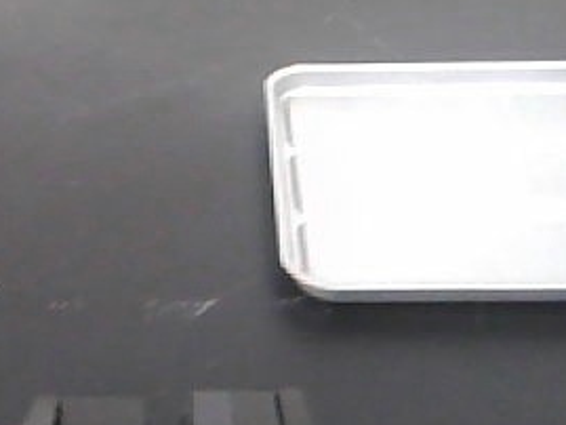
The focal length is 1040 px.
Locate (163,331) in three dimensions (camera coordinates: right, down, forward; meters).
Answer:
(-0.038, 0.038, 0.331)

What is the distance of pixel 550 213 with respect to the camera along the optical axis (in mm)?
384

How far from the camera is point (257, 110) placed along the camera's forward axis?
0.439 m

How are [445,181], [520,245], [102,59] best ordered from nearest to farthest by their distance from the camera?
1. [520,245]
2. [445,181]
3. [102,59]

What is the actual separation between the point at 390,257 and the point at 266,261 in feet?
0.139

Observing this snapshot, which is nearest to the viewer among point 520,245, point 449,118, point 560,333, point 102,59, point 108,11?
point 560,333

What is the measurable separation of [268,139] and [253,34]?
9.2cm

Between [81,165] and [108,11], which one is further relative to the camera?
[108,11]

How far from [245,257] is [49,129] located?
0.116 metres

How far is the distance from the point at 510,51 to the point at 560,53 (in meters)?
0.022

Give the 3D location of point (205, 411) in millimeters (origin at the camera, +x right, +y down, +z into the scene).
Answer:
(-8, 21, 111)

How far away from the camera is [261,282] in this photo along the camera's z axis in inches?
13.84

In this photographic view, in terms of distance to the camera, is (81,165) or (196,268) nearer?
(196,268)

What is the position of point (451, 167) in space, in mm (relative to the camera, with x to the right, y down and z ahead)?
(64, -17, 405)

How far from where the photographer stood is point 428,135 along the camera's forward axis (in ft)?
1.380

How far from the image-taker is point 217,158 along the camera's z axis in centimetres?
40.9

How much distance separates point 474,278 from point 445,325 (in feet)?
0.077

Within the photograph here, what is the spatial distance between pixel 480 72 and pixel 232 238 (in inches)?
5.78

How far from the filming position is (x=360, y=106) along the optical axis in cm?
43.8

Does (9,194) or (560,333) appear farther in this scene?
(9,194)

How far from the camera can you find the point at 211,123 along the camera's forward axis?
0.431 m

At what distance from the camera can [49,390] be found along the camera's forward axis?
30.8 cm

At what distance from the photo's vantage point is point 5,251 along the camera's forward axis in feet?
1.178
